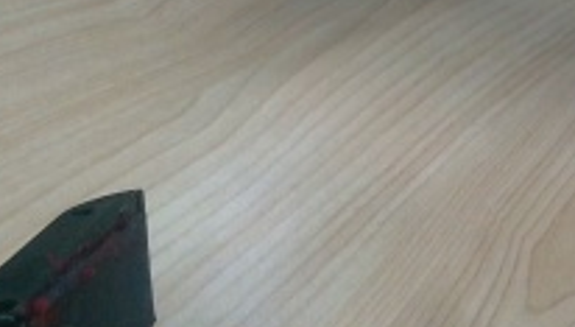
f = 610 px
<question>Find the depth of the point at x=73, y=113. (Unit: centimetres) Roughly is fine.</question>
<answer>roughly 20 centimetres</answer>
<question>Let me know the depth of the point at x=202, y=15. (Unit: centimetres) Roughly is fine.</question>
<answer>roughly 25 centimetres</answer>
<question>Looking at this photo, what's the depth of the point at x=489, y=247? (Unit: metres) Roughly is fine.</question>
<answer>roughly 0.19 metres</answer>
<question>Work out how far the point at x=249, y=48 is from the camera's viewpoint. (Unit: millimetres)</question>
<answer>roughly 240 millimetres</answer>
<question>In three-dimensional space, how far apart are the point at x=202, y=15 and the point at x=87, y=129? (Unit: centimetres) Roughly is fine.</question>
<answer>roughly 8 centimetres</answer>
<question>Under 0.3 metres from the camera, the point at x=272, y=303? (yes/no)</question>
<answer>yes</answer>
